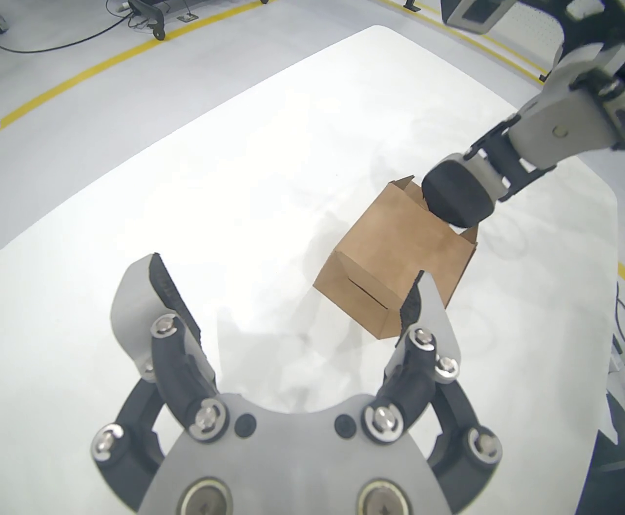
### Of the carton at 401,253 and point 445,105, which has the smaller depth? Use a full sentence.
Of the two, the carton at 401,253 and point 445,105, the one nearest the camera is the carton at 401,253.

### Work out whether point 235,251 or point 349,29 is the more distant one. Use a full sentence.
Seen from the camera, of point 235,251 and point 349,29 the further one is point 349,29.

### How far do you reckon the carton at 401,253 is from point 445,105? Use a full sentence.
Measured in 3D, the distance from the carton at 401,253 to point 445,105 is 38.1 centimetres.

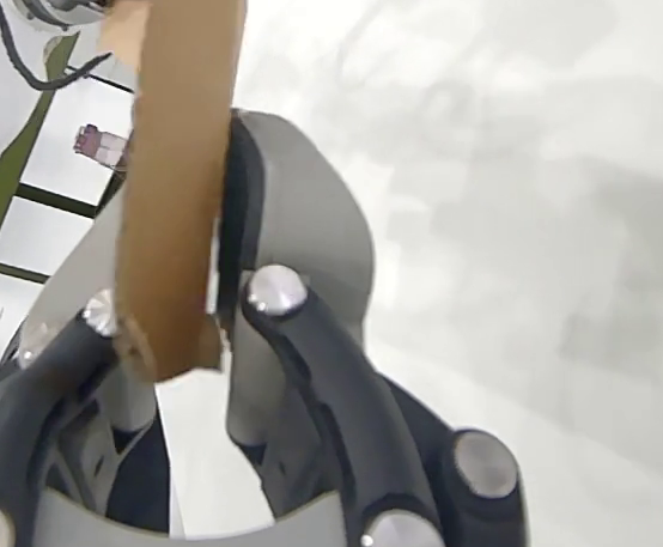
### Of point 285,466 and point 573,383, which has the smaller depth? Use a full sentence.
Of the two, point 285,466 and point 573,383, the one nearest the camera is point 285,466.

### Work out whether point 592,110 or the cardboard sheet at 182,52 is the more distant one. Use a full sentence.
Seen from the camera, of point 592,110 and the cardboard sheet at 182,52 the further one is point 592,110.

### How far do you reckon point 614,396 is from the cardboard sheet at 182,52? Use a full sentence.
Measured in 3D, the distance from point 614,396 to the cardboard sheet at 182,52 is 22.5 centimetres.

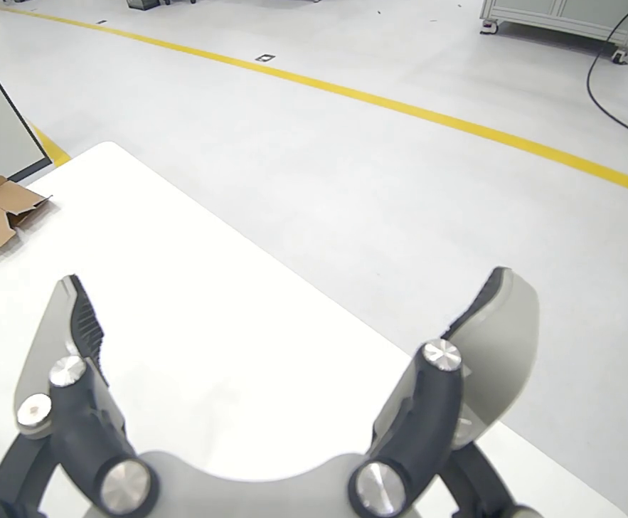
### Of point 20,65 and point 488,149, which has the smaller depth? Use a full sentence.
Of the two, point 20,65 and point 488,149, the one nearest the camera is point 488,149.

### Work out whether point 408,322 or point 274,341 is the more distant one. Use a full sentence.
Seen from the camera, of point 408,322 and point 274,341 the further one is point 408,322.

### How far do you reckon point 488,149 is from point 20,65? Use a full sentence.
Measured in 3D, the distance from point 488,149 to point 20,65 is 341.6 centimetres.

